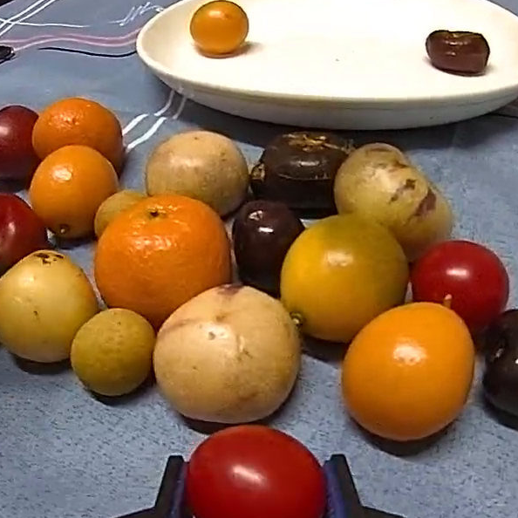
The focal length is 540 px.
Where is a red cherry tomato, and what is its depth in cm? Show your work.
Position in the image: (257, 487)
Edge pixels: (188, 490), (324, 490)
Span in the image = 324 − 188 = 136 px
True span ≈ 2.8 cm
Depth = focal length × true span / span in the image = 540 × 2.8 / 136 = 11.1 cm
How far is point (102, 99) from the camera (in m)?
0.307
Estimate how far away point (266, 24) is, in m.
0.354
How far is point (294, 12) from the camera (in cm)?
36.3
